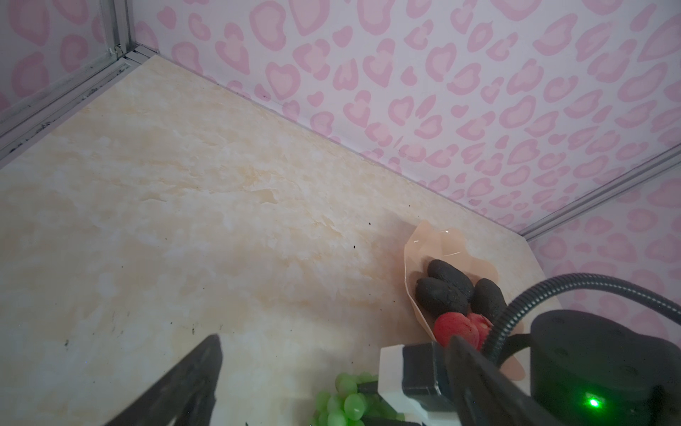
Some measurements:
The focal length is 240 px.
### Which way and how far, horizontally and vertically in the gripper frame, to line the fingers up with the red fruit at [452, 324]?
Right by 175 mm, down by 203 mm.

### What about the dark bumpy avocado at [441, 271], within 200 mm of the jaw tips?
No.

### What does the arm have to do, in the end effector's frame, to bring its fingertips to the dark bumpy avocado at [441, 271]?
Right by 199 mm, down by 197 mm, forward by 278 mm.

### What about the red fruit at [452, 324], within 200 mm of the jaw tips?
No.

